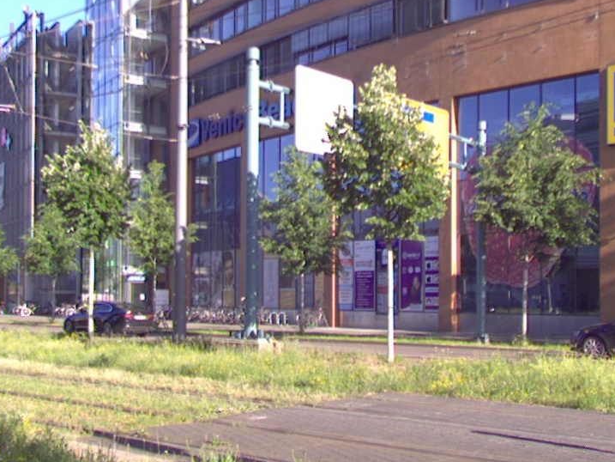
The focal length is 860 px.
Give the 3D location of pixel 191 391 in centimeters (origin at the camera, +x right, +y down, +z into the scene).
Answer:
(-199, 269, 1458)

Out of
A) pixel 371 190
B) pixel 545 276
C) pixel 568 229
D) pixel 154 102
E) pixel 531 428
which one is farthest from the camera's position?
pixel 154 102

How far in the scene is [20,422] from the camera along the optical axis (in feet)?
34.3

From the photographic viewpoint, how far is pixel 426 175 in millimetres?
17465

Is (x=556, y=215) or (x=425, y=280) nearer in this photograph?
(x=556, y=215)

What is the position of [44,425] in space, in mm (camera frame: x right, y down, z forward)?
(-3374, 2422, 10807)

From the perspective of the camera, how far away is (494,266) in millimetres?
37297

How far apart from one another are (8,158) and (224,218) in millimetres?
33246

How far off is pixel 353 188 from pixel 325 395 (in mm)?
5324

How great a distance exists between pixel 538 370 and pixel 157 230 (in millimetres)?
29480

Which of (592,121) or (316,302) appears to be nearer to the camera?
(592,121)

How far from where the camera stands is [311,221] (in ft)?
115

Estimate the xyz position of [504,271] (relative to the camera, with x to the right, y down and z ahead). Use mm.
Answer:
(8523, 1725, 36996)

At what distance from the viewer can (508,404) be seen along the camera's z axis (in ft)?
42.9

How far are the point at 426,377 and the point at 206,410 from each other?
4.32m

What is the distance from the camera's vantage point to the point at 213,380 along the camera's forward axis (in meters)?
17.1

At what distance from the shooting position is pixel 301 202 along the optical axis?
3439cm

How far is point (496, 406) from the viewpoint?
12763mm

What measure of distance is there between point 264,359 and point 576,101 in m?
21.1

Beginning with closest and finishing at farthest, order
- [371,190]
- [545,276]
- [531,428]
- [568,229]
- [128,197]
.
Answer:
[531,428]
[371,190]
[128,197]
[568,229]
[545,276]

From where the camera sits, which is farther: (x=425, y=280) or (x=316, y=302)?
(x=316, y=302)

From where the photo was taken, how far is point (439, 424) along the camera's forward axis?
11.1 m

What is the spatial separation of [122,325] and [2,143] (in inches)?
1914
